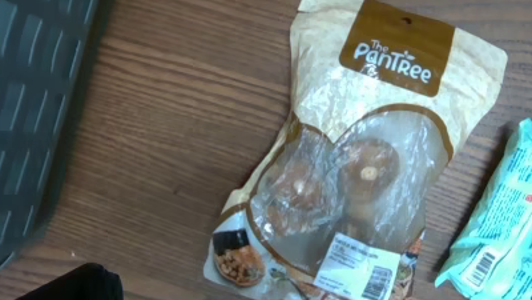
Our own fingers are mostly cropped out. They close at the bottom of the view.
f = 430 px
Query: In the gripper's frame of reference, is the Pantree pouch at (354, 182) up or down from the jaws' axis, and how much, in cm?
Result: 7.7 down
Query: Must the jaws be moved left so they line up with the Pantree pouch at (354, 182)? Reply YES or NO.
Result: NO
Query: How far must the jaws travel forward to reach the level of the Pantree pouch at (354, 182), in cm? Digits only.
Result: 16.9
